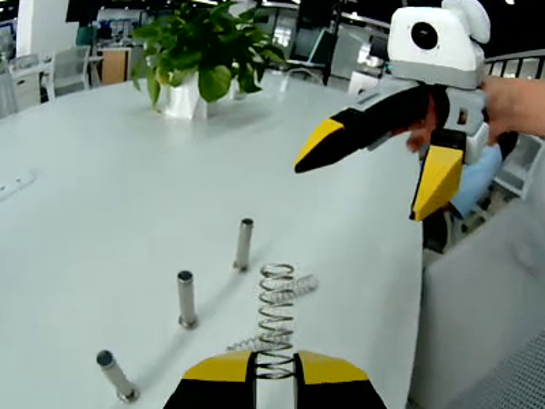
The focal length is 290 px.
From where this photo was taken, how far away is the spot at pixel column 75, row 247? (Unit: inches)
10.3 inches
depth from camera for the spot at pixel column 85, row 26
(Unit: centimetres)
270.5 centimetres
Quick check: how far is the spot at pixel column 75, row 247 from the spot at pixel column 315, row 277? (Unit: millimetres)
265 millimetres
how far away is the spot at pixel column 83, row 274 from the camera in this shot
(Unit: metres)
0.235 metres
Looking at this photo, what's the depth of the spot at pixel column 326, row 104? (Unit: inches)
45.5 inches
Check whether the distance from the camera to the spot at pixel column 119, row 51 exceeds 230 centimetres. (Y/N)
Y
